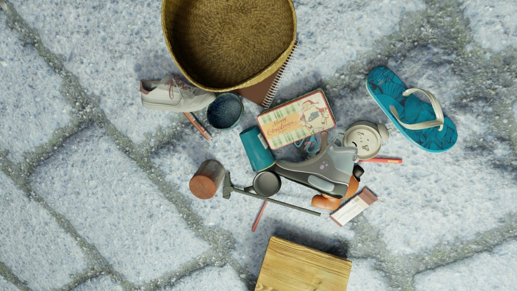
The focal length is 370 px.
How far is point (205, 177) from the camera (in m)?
1.128
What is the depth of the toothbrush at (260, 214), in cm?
122.8
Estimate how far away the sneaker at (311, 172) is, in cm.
104.6
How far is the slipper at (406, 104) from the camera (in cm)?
94.5
